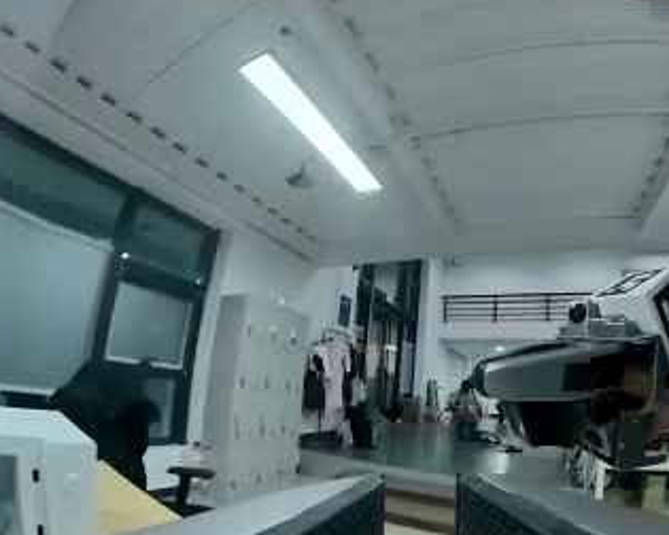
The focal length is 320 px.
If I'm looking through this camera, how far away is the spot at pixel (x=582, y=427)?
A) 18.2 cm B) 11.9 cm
A
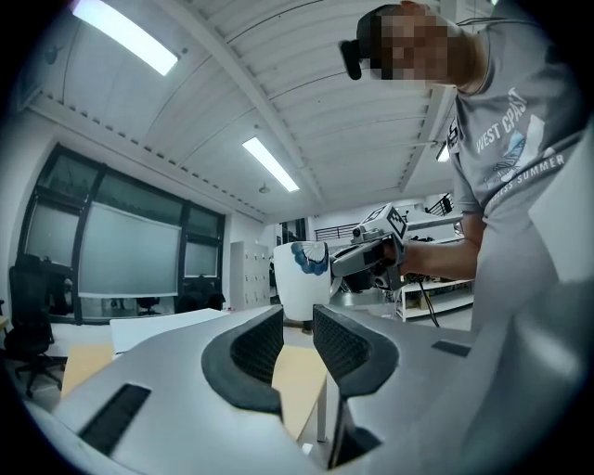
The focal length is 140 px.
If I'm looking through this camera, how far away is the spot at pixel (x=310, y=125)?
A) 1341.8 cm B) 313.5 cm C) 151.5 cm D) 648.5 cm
C
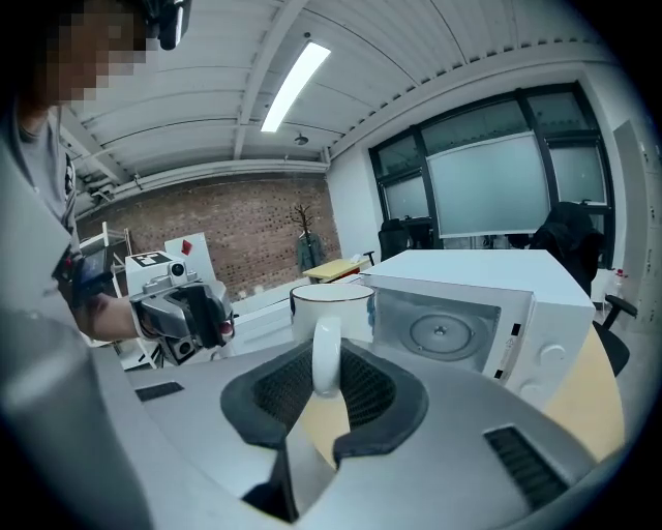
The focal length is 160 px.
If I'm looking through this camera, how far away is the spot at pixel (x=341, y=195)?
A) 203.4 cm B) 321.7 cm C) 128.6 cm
B
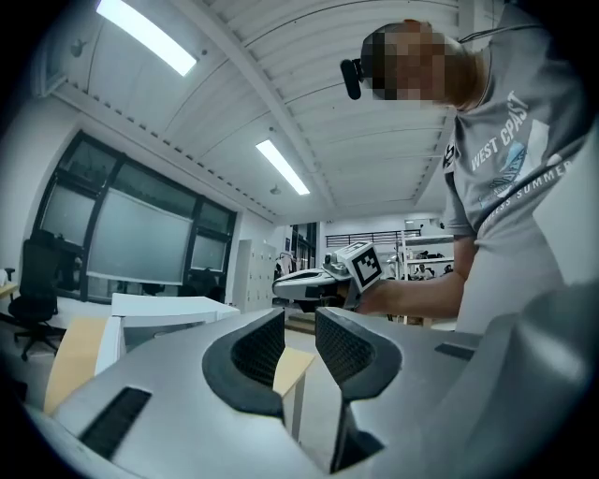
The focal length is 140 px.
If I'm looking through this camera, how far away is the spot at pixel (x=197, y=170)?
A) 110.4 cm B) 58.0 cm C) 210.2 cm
C
